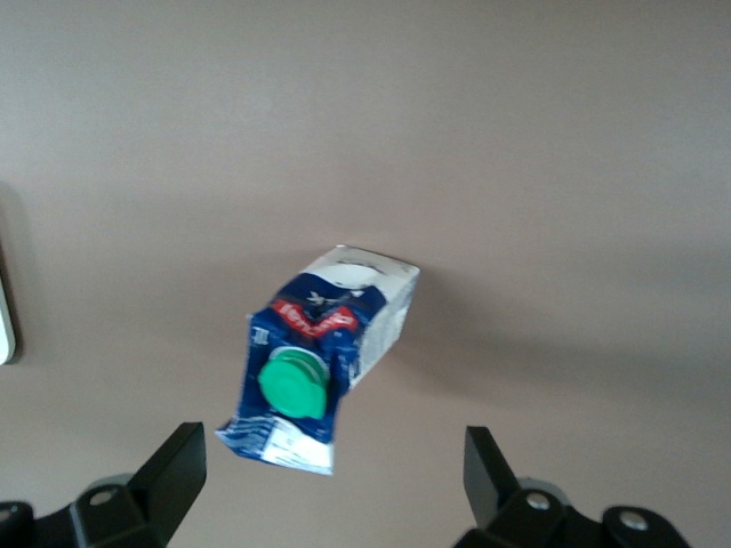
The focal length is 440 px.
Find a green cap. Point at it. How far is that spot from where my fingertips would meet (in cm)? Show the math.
Where the fingertips would meet: pixel (339, 436), depth ≈ 16.4 cm
Green cap: pixel (292, 379), depth ≈ 20.0 cm
Ahead = object depth - fingertip depth = 20.0 - 16.4 = 3.6 cm
Right of the fingertips ≈ -2.3 cm
Down from the fingertips ≈ -1.3 cm
Total distance = √(ahead² + right² + down²) = √(3.6² + (-2.3)² + (-1.3)²) = 4.5 cm
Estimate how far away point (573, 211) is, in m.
0.329
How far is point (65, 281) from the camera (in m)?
0.481
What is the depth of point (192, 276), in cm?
43.4
